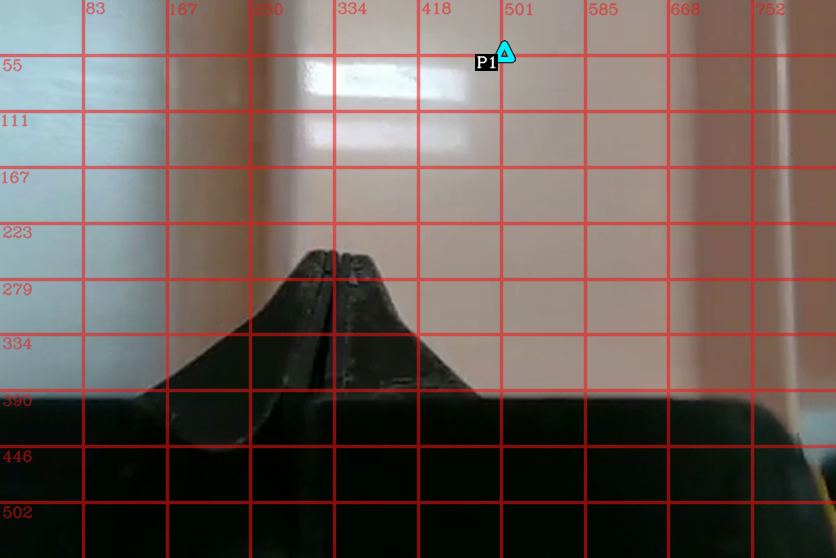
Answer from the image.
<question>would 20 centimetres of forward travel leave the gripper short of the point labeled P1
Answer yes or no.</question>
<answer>No.</answer>
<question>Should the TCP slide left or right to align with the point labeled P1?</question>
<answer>Right.</answer>
